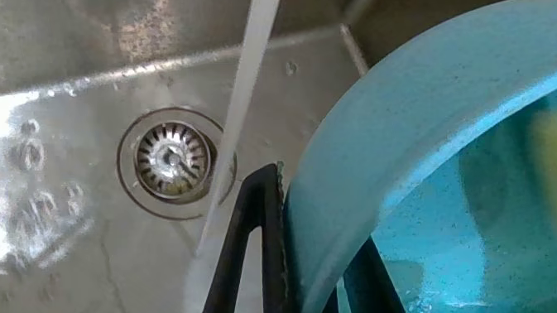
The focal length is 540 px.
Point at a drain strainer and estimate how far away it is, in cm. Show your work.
Pixel: (169, 141)
Endpoints: (155, 214), (176, 108)
Span in pixels = sqrt((176 - 155)^2 + (214 - 108)^2) = 108 px
True span ≈ 10.9 cm
Depth = focal length * true span / span in pixels = 540 * 10.9 / 108 = 54.5 cm
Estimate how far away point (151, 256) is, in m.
0.498
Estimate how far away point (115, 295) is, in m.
0.483
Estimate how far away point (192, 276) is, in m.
0.501
